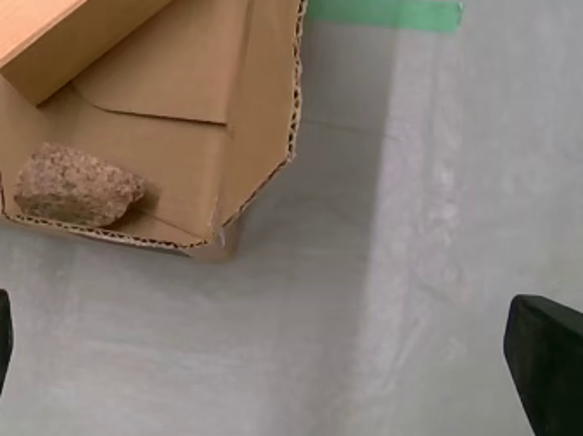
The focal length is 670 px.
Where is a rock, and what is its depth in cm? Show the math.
Pixel: (64, 185)
Edge pixels: (22, 172), (127, 207)
Apparent span = sqrt((127 - 22)**2 + (207 - 172)**2) = 111 px
True span ~ 5.9 cm
Distance = focal length * true span / apparent span = 670 * 5.9 / 111 = 35.6 cm
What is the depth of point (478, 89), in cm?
36.8
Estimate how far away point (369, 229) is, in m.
0.361
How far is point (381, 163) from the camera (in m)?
0.367
